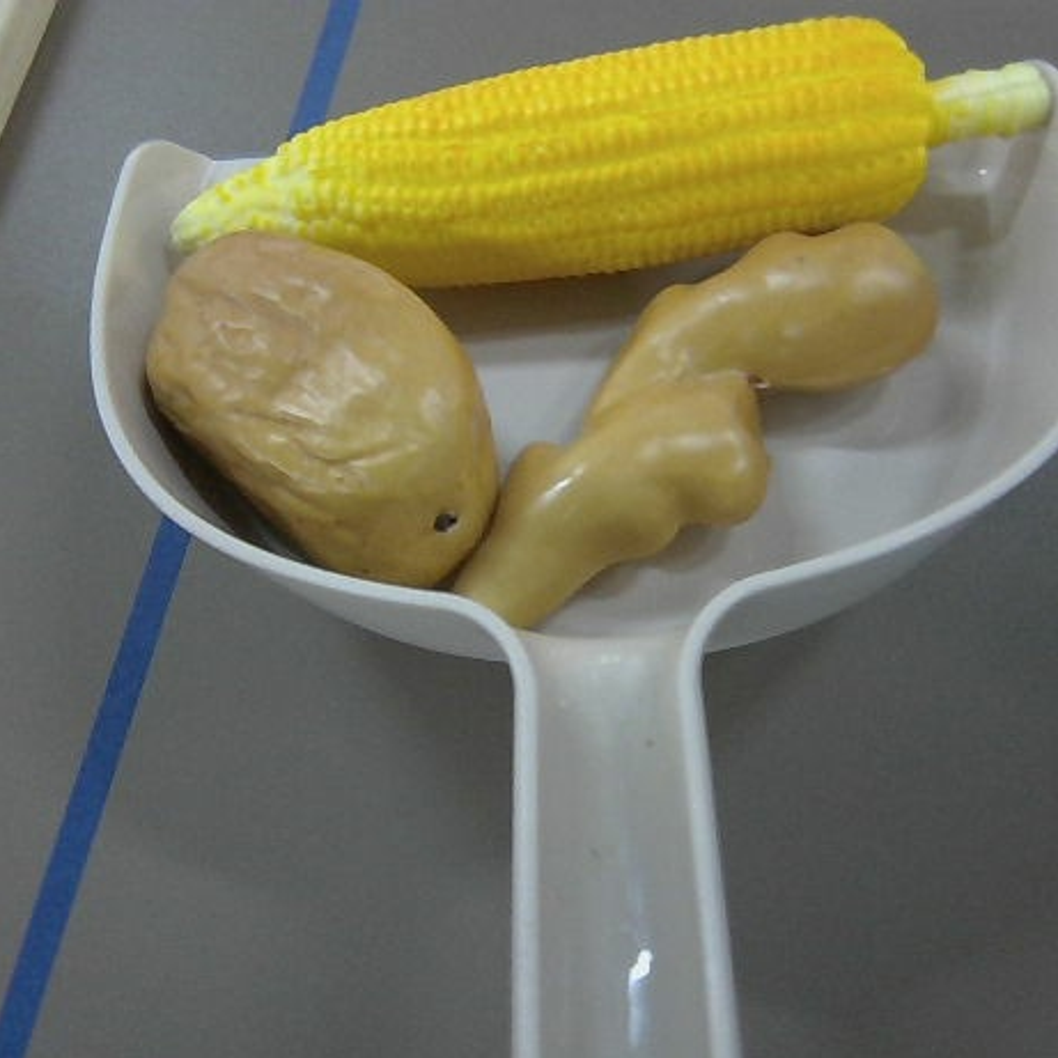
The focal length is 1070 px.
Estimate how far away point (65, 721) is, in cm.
29.5
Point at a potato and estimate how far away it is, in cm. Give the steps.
Pixel: (304, 368)
Edge pixels: (191, 256), (477, 542)
Size in the image = sqrt((477 - 191)^2 + (542 - 256)^2) = 404 px
True size: about 8.4 cm
Depth = focal length * true size / size in the image = 1070 * 8.4 / 404 = 22.2 cm
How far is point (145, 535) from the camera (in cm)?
30.7
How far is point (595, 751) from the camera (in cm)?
15.9
